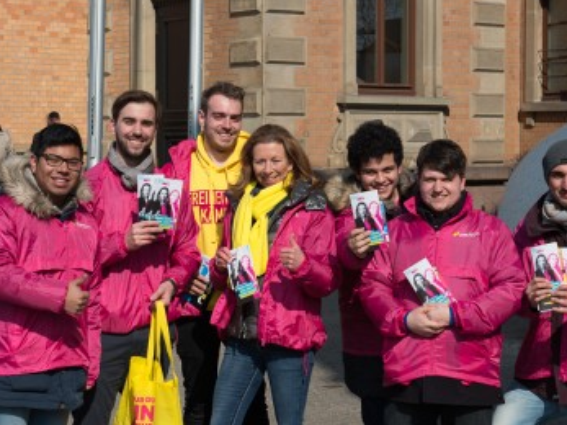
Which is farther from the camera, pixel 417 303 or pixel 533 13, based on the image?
pixel 533 13

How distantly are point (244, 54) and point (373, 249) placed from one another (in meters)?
12.1

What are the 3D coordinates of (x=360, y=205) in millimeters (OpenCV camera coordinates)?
(312, -30, 5798)

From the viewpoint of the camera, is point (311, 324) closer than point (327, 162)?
Yes

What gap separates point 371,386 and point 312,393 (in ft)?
11.6

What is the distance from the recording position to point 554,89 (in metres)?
20.7

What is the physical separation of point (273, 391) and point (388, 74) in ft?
43.9

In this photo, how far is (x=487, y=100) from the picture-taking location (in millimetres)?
20048

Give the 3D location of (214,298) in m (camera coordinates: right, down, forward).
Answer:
(-0.32, 0.40, 6.59)

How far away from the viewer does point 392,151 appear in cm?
625

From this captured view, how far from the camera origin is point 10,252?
5.65m

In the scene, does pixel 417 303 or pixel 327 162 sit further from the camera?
pixel 327 162

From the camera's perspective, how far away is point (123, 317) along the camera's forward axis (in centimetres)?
626

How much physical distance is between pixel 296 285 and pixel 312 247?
184 millimetres

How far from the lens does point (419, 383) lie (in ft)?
18.4

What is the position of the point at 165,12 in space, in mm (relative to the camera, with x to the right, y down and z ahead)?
(-1619, -2755, 19608)

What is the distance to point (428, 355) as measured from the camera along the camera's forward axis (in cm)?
562

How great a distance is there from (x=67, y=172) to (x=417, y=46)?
1402 cm

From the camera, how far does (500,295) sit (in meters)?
5.61

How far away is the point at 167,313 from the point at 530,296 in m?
1.70

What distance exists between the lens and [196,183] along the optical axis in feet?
21.9
